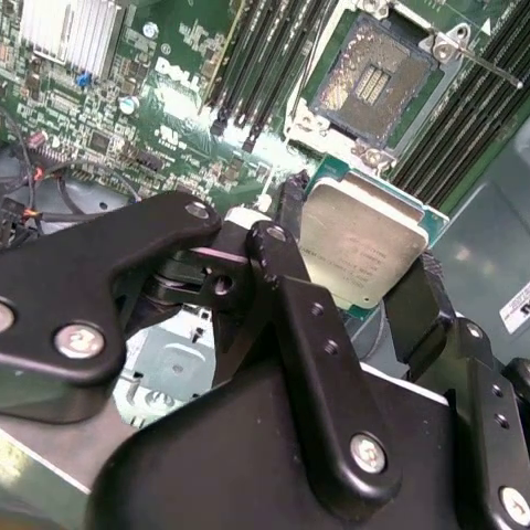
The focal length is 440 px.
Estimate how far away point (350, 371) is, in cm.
7.7
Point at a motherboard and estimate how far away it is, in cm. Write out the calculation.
Location: (212, 99)
Endpoints: (0, 106), (528, 106)
Apparent span = 528 - 0 = 528 px
Real span ≈ 31.6 cm
Distance from the camera = focal length * real span / apparent span = 440 * 31.6 / 528 = 26.3 cm
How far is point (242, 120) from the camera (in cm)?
25.9
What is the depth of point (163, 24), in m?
0.236
